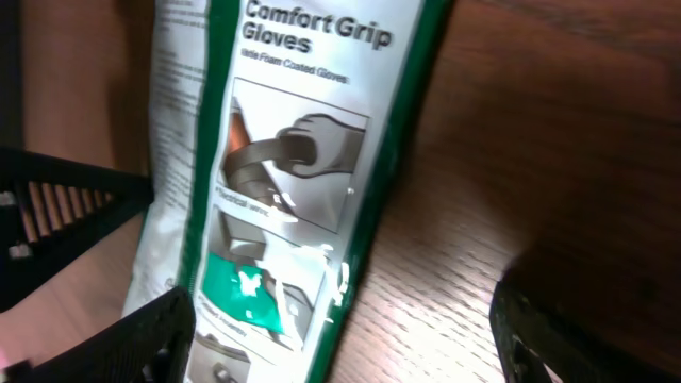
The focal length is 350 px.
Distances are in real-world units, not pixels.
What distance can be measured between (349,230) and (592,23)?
86 mm

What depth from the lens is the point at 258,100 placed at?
133 millimetres

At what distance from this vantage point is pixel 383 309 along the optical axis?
0.12 metres

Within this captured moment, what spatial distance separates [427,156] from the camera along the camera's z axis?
0.338ft

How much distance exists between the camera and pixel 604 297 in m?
0.08

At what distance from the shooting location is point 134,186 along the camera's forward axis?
0.579 ft

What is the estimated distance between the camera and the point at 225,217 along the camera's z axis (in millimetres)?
148

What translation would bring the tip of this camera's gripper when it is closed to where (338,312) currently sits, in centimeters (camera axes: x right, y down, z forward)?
(0.1, 1.0, 3.2)

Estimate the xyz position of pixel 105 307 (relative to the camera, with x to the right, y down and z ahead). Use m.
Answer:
(-0.168, 0.086, 0.248)

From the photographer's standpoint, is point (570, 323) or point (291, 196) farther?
point (291, 196)

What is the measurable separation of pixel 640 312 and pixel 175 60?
190mm

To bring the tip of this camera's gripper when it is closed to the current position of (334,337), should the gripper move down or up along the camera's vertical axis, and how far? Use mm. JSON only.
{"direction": "down", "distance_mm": 21}

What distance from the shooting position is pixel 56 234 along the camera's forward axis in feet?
0.49

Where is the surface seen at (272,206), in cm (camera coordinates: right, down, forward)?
(-2.5, 0.7, 13.5)

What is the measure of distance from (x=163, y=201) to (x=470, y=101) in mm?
157

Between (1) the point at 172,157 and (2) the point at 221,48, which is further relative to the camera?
(1) the point at 172,157

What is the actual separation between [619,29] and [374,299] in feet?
0.32

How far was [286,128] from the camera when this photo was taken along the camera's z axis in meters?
0.13

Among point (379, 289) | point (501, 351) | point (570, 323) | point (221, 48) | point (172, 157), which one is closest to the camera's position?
point (570, 323)

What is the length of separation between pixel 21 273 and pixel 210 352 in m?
0.08

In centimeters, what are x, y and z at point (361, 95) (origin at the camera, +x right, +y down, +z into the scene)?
(0.8, -3.1, 11.1)

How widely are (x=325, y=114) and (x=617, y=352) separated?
96 mm

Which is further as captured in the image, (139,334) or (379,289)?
(379,289)

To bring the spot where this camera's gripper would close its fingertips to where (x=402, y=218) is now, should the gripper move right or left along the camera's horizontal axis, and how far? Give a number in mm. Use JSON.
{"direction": "right", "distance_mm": 21}

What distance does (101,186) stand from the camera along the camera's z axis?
163 mm

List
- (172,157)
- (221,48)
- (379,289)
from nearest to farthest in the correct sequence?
(379,289) → (221,48) → (172,157)

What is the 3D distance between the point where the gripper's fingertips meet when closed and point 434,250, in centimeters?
3.6
